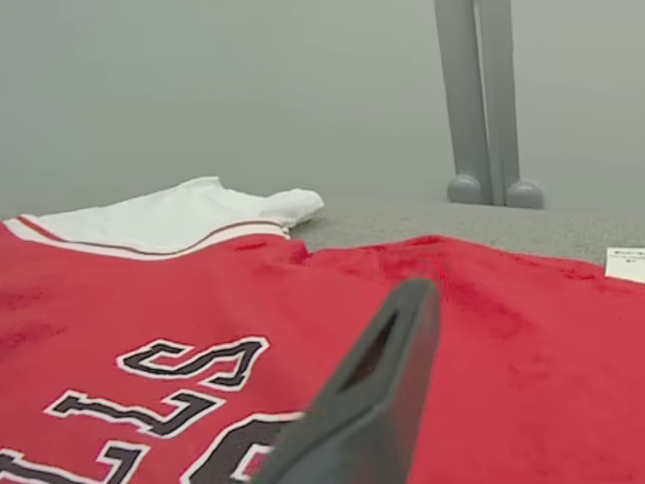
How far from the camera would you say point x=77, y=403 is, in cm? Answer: 32.7 cm.
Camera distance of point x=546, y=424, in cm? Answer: 25.2 cm.
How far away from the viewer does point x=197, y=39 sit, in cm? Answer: 84.4 cm.
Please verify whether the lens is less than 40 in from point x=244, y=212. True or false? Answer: True.
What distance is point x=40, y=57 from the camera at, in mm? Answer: 949 mm.
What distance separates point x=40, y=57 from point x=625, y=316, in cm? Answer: 83.2 cm.
